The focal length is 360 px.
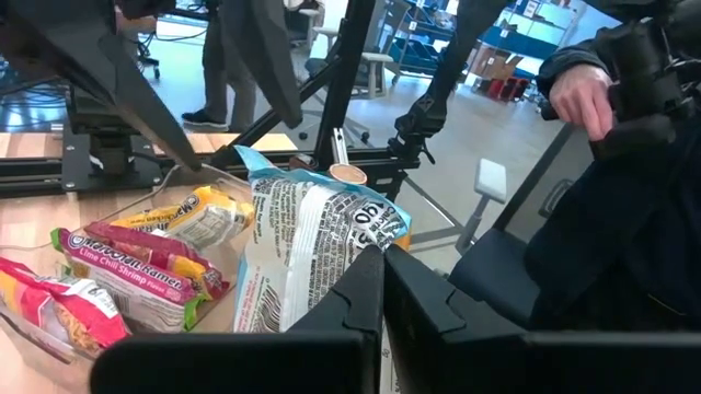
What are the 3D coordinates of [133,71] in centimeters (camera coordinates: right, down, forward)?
(-7.6, -4.5, 12.2)

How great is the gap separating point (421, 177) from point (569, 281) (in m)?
1.959

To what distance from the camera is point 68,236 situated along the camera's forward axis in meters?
0.303

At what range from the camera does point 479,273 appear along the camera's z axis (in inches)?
41.63

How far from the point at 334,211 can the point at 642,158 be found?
0.731m

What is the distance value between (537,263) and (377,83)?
211.5 centimetres

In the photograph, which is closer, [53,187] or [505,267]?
[53,187]

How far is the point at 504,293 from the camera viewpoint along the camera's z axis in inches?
39.42

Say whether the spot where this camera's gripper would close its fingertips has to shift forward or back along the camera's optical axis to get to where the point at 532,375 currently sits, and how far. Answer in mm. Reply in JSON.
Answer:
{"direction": "back", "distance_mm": 74}

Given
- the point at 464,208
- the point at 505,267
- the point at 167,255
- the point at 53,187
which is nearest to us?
the point at 167,255

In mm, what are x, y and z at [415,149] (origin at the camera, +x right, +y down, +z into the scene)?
(149, -121, 842)

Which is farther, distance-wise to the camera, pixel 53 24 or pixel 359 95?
pixel 359 95

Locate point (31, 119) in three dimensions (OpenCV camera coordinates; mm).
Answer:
(-1694, -425, 1849)

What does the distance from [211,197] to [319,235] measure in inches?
11.19

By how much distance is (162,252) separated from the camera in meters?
0.322

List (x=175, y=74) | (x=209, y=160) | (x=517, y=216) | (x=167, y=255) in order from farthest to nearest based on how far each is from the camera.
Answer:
(x=175, y=74) > (x=517, y=216) > (x=209, y=160) > (x=167, y=255)

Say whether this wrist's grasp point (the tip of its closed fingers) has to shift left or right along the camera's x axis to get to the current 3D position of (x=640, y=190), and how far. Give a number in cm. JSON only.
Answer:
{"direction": "right", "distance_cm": 50.9}

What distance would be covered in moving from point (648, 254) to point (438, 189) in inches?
78.19

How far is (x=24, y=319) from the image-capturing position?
0.820 ft

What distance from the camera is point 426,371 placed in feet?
0.212

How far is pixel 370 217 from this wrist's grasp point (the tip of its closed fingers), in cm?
1.5

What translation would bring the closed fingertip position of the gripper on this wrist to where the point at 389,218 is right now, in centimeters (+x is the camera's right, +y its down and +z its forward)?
(0.2, -1.3, 0.5)

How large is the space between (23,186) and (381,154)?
63.8 cm

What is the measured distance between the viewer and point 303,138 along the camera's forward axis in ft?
9.250

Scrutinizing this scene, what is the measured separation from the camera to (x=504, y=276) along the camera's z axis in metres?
1.071

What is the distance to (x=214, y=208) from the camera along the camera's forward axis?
36.9cm

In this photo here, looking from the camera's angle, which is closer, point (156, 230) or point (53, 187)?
point (156, 230)
